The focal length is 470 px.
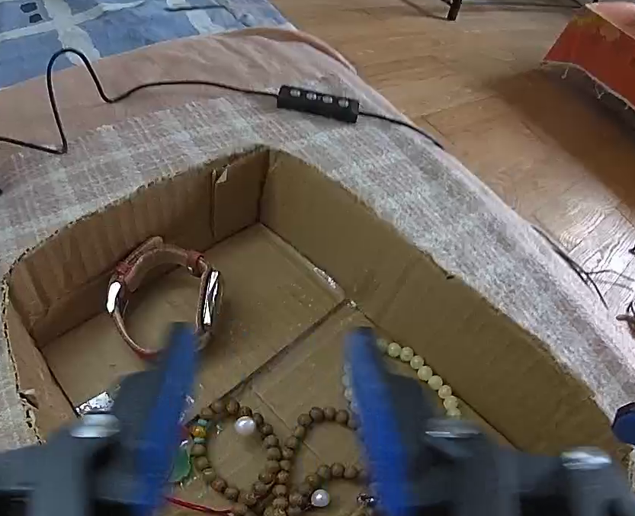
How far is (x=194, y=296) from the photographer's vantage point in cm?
24.7

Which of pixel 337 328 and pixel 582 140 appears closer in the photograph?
pixel 337 328

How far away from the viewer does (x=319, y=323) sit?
253 millimetres

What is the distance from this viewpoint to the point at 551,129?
1.138 m

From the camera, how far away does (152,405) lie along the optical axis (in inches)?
3.43

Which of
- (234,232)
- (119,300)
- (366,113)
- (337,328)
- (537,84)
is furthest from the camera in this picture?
(537,84)

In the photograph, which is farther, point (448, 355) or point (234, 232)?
point (234, 232)

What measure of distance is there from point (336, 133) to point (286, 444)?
0.250 m

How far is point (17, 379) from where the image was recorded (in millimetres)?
141

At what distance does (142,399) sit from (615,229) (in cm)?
111.1

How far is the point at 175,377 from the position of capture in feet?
0.324

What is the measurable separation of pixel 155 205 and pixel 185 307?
0.188 feet

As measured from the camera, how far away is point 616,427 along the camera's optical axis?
0.473 feet

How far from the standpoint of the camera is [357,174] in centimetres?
34.1

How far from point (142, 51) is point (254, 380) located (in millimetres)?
345

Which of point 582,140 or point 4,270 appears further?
point 582,140

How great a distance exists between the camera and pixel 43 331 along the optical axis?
205 mm

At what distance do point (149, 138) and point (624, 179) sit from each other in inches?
48.52

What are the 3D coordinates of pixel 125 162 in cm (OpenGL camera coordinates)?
(-13.4, 6.6, -30.6)

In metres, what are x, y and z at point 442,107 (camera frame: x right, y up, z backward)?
(0.312, 0.361, -1.079)

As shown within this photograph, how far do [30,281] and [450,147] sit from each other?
3.047ft

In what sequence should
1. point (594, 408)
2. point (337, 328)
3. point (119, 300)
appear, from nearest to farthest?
1. point (594, 408)
2. point (119, 300)
3. point (337, 328)

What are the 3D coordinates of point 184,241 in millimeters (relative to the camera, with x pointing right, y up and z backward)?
(-73, 9, -250)
